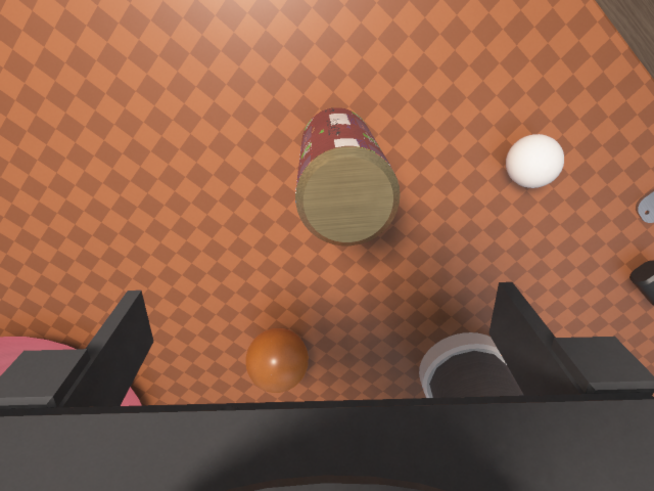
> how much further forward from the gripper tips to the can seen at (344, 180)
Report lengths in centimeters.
9.4 centimeters.
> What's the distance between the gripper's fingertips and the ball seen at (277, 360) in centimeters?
25.0 centimeters.
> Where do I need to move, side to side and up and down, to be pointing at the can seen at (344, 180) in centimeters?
Right: 1.2 centimeters; up: 1.0 centimeters.
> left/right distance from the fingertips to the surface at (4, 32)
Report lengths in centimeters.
Left: 21.5 centimeters.
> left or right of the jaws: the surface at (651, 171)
Right.
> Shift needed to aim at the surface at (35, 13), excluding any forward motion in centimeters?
Left: 19.1 centimeters; up: 8.6 centimeters.
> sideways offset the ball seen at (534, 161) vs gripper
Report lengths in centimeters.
Right: 15.5 centimeters.
